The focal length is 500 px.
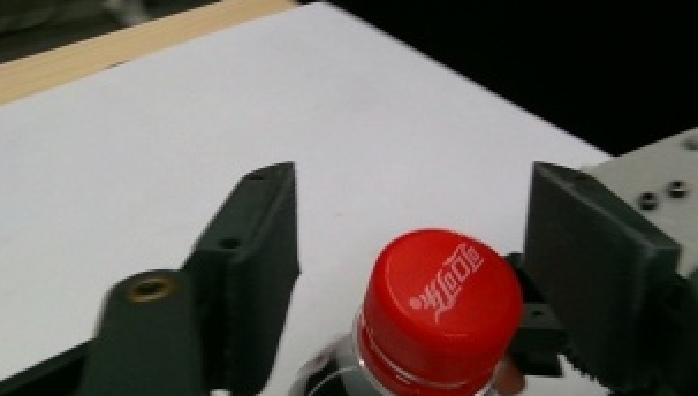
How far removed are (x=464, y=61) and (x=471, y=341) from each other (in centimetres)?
88.7

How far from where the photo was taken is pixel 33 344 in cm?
28.5

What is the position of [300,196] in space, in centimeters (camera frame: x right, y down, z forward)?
(-3.6, -0.1, 38.4)

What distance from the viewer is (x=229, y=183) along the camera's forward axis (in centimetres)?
38.5

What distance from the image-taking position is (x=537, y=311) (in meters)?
0.169

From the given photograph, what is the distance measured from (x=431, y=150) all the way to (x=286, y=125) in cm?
12.9

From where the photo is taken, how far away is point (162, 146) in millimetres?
404

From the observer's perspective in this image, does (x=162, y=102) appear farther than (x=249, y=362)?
Yes

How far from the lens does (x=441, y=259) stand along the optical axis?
0.120m

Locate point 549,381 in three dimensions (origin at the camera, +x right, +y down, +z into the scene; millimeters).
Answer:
(122, 112, 297)

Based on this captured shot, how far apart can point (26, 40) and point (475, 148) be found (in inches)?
59.32

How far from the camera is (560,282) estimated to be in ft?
0.321

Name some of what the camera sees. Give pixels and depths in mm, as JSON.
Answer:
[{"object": "red cap", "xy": [443, 307], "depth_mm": 112}]

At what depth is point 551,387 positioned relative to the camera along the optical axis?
0.294 m

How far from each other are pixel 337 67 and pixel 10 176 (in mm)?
296

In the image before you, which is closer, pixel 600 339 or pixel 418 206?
pixel 600 339

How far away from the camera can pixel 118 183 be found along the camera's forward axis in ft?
1.222
